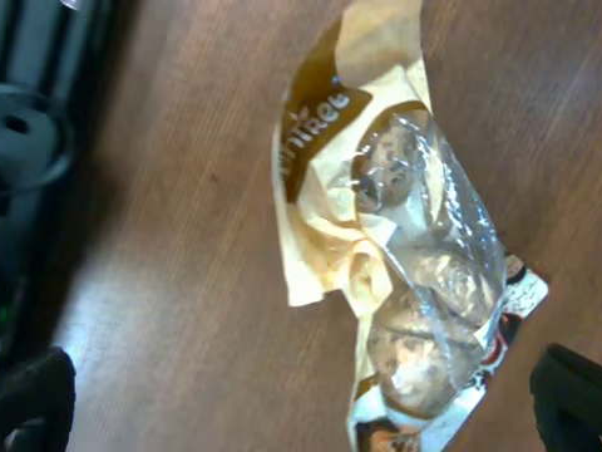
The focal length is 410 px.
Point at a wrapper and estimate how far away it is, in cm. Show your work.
Pixel: (390, 237)
Edges: (312, 51), (470, 414)
Size in the image = √((470 − 312)² + (414 − 51)²) = 396 px
Physical size ≈ 17.9 cm
Depth = focal length × physical size ÷ size in the image = 410 × 17.9 ÷ 396 = 18.5 cm
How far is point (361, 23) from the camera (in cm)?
17.4
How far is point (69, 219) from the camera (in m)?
0.213
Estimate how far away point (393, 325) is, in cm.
17.5
